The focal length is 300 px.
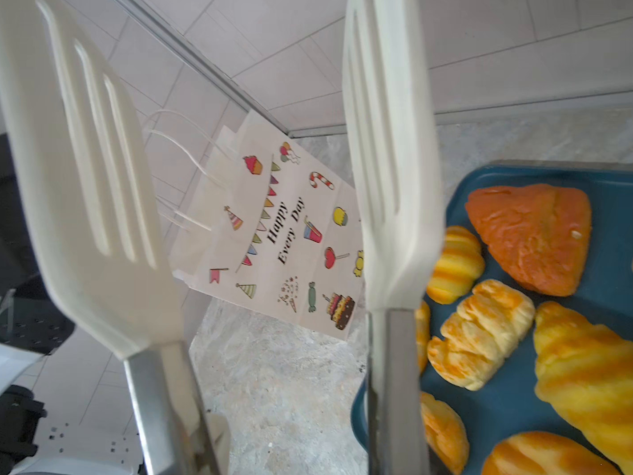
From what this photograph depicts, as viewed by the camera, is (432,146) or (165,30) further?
(165,30)

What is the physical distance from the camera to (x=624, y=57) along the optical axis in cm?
35.0

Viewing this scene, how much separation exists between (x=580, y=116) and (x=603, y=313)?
21.8 centimetres

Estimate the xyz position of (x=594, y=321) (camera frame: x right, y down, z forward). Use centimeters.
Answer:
(25.8, 7.4, 30.2)

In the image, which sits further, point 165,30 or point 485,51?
point 165,30

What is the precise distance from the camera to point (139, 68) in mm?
676

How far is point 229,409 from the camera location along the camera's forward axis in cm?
59.6

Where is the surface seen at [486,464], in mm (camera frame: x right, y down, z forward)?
(164, 205, 294)

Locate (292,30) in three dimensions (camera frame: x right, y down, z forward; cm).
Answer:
(-4.4, -32.5, 52.3)

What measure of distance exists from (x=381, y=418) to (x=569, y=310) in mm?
319

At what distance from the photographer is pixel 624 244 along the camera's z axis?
12.25 inches

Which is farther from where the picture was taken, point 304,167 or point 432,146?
point 304,167

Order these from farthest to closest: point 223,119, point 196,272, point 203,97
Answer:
point 223,119, point 203,97, point 196,272

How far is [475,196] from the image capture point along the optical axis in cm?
39.2

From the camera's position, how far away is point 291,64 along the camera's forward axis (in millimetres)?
605

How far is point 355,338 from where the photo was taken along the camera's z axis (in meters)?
0.47

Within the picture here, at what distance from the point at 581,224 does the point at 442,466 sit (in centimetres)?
34.4

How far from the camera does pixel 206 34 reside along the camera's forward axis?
0.65 metres

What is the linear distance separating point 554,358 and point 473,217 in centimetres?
16.1

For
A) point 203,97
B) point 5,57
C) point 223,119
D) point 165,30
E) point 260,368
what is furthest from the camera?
point 223,119

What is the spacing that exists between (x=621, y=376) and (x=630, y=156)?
0.712ft

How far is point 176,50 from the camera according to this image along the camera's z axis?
2.304 ft

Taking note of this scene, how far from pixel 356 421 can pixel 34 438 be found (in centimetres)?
45.9
